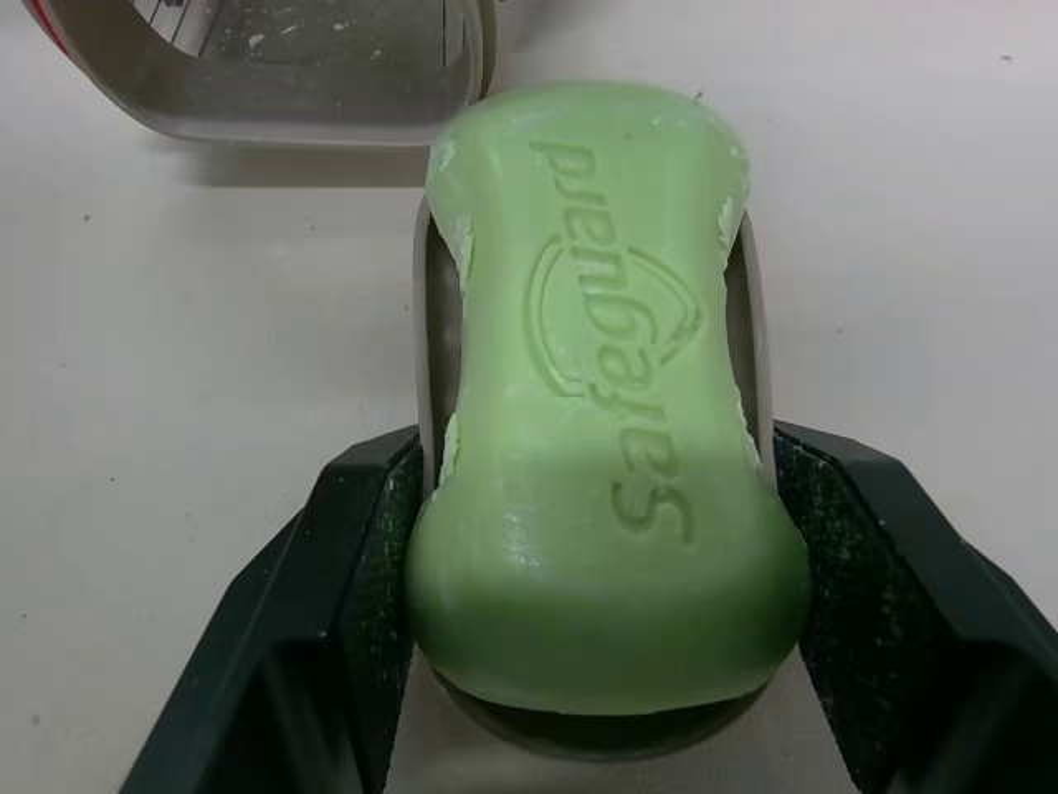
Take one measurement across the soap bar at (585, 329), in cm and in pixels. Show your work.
True size ≈ 8.6 cm
Opposite edges: (563, 83), (620, 716)
Size in pixels = √((620 − 563)² + (716 − 83)²) = 636 px
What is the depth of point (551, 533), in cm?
7.0
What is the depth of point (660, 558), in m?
0.070
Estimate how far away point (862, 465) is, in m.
0.075
